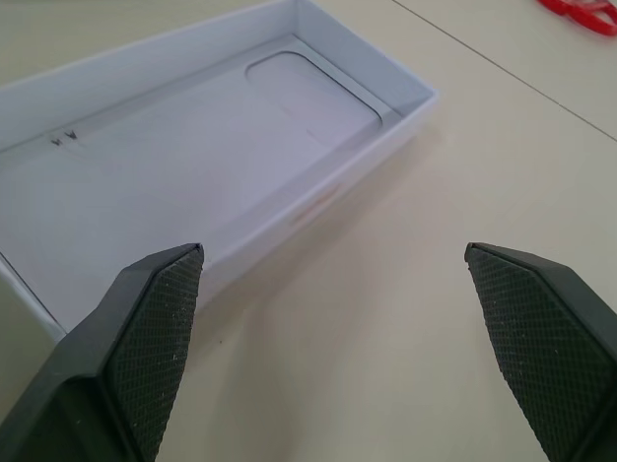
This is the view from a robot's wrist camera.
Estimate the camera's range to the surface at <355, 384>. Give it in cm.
Roughly 13.1 cm
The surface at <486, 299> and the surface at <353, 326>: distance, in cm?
Roughly 5.9 cm
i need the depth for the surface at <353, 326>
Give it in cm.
Roughly 14.3 cm
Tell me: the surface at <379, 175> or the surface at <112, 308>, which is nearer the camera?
The surface at <112, 308>
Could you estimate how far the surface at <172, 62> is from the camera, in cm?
Roughly 19.5 cm
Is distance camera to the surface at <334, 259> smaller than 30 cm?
Yes
